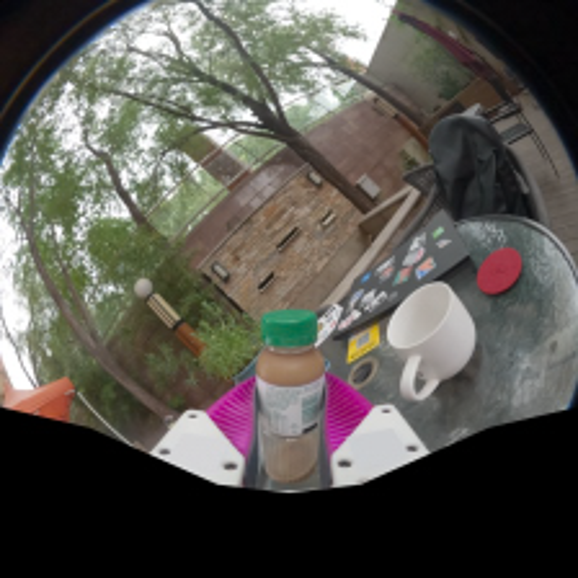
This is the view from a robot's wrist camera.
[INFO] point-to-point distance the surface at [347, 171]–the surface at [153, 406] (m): 4.95
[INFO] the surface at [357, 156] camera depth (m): 3.68
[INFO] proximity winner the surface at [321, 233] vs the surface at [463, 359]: surface at [463, 359]
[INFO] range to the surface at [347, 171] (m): 3.64
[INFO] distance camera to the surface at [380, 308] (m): 0.43
